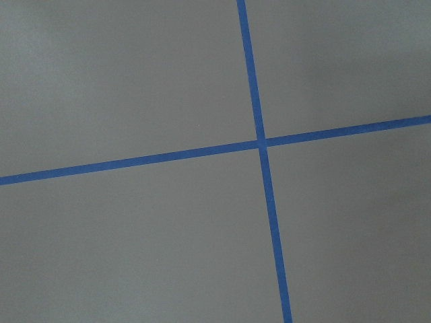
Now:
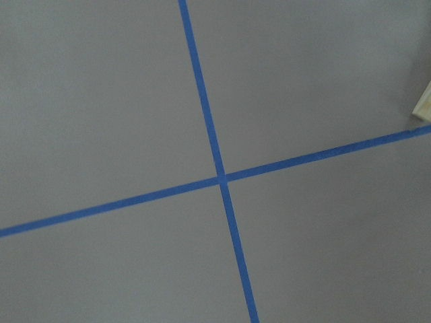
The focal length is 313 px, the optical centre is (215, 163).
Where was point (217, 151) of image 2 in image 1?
[259, 114]
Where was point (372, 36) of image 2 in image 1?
[427, 10]
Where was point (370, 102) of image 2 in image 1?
[420, 78]
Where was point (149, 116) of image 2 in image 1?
[192, 72]
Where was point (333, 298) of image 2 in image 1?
[364, 272]
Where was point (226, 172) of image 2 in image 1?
[266, 137]
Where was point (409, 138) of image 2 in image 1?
out of view
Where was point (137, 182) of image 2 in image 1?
[174, 139]
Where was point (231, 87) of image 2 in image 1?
[279, 51]
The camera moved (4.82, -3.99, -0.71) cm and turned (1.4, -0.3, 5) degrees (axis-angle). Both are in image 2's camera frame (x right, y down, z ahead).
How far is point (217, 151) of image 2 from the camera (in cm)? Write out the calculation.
Match in image 1: (259, 114)
Lens distortion: small
Without the rotation = (259, 114) rotated by (-1.4, 0.3, -5) degrees = (256, 118)
Disparity in x = 256 − 217 = 39 px
Pixels from centre = 256 − 215 = 41 px
Depth = (focal length × move right − pixels from centre × move ahead) / disparity = (313 × 4.82 − 41 × (-0.71)) / 39 = (1508.66 − (-29.11)) / 39 = 1537.77 / 39 = 39.4 cm
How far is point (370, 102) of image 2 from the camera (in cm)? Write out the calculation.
Match in image 1: (420, 78)
Lens distortion: small
Without the rotation = (420, 78) rotated by (-1.4, 0.3, -5) degrees = (413, 68)
Disparity in x = 413 − 370 = 43 px
Pixels from centre = 413 − 215 = 198 px
Depth = (focal length × move right − pixels from centre × move ahead) / disparity = (313 × 4.82 − 198 × (-0.71)) / 43 = (1508.66 − (-140.58)) / 43 = 1649.24 / 43 = 38.4 cm
